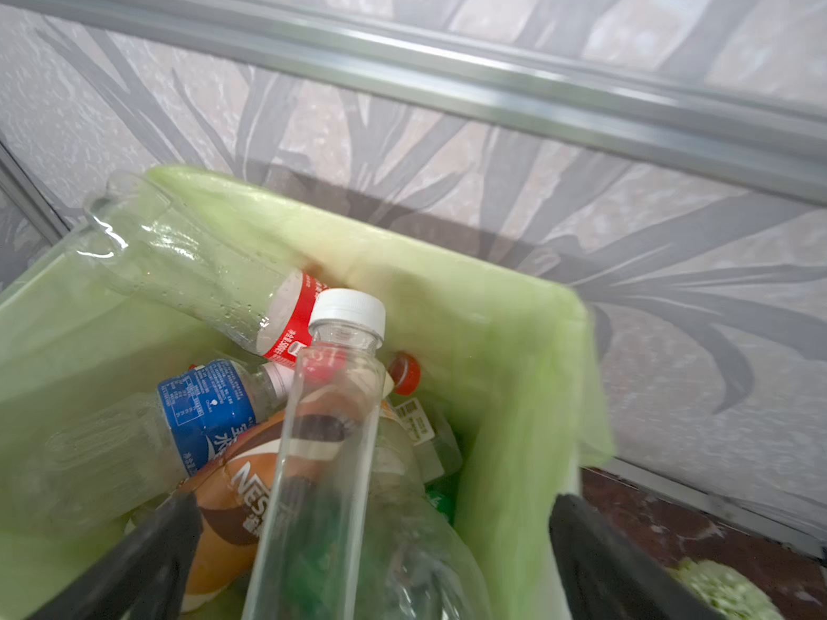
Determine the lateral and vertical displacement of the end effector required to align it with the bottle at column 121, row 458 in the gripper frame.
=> left 14.0 cm, down 7.7 cm
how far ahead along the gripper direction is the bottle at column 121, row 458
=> 8.6 cm
